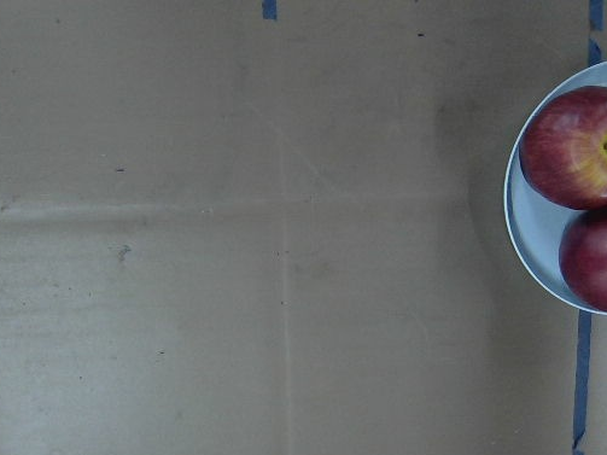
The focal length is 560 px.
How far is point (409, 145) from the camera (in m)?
0.411
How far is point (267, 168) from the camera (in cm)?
41.2
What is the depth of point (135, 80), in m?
0.403
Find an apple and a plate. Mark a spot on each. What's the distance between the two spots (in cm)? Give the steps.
Apple: at (581, 139), depth ≈ 34.6 cm
Plate: at (537, 222), depth ≈ 41.1 cm
Gap across the image ≈ 4.5 cm
Depth gap = 41.1 − 34.6 = 6.5 cm
Distance = √(gap across the image² + depth gap²) = √(4.5² + 6.5²) = 7.9 cm
